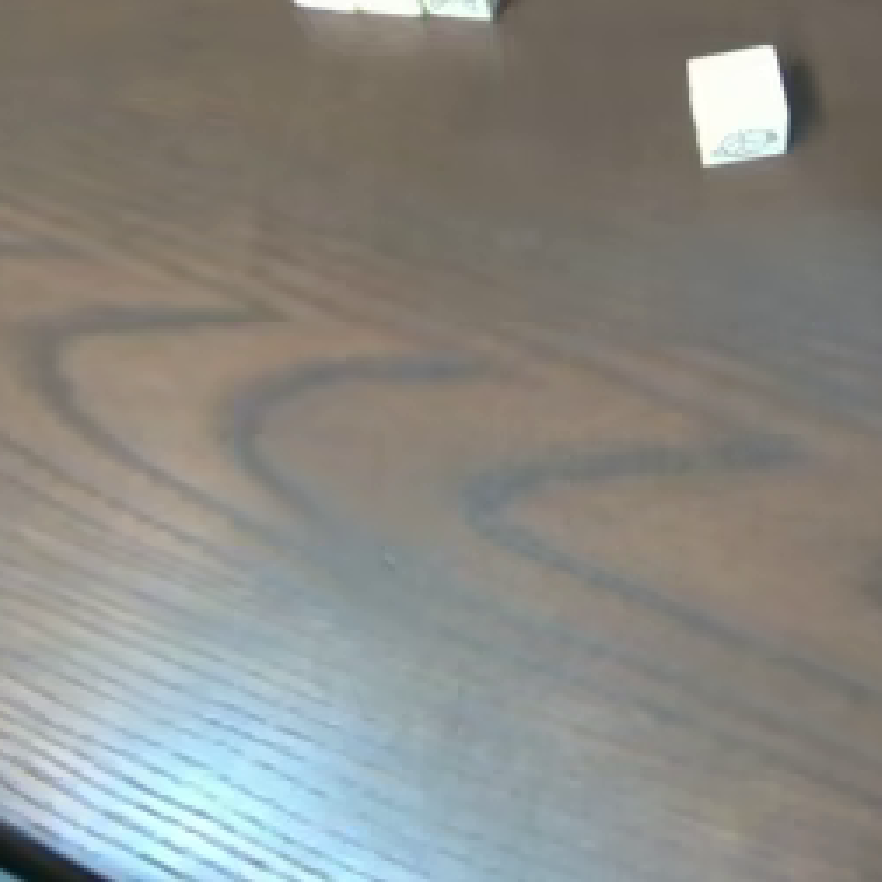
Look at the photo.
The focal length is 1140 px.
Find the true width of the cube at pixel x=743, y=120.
About 3.2 centimetres
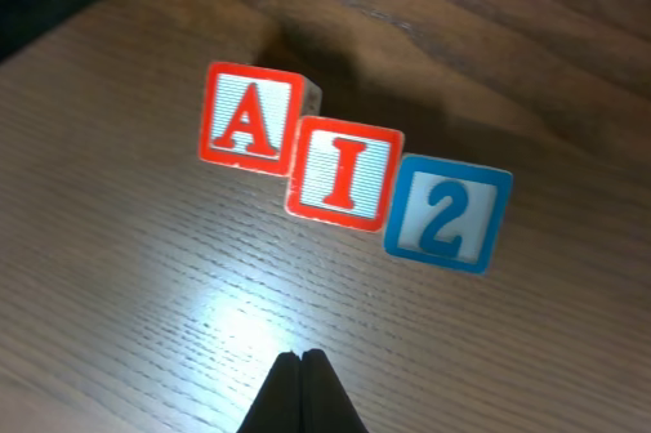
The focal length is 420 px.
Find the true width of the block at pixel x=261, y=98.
About 2.9 centimetres
